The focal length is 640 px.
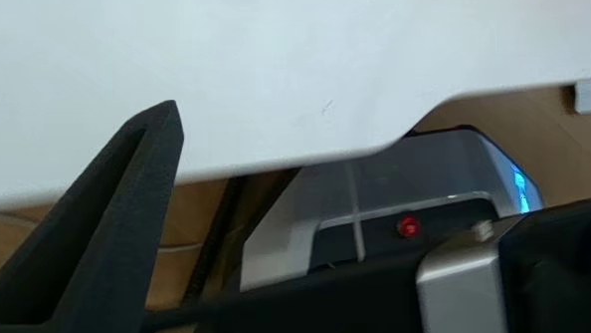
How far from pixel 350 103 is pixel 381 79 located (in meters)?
0.022

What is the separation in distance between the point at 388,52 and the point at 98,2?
15.0cm

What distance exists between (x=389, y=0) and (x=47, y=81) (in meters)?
0.180

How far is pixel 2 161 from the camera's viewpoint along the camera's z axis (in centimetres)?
31.5

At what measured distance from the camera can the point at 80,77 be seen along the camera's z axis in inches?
12.65

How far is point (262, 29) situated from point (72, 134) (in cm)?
10.6

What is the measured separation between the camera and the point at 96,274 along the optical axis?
0.286 feet

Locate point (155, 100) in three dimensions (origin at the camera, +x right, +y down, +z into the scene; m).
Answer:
(-0.068, -0.033, 0.328)

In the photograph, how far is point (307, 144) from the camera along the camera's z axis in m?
0.343

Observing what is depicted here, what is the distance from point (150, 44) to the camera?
327 mm

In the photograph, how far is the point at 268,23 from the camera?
33.9cm

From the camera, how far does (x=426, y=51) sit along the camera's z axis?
356 mm

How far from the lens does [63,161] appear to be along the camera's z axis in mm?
320

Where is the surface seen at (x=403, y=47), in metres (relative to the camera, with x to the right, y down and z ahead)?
(0.061, -0.067, 0.353)

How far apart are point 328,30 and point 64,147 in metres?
0.144

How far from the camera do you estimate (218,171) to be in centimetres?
33.6

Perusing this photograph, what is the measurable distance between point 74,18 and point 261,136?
0.346ft

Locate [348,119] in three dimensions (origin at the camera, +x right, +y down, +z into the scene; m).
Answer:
(0.030, -0.026, 0.347)
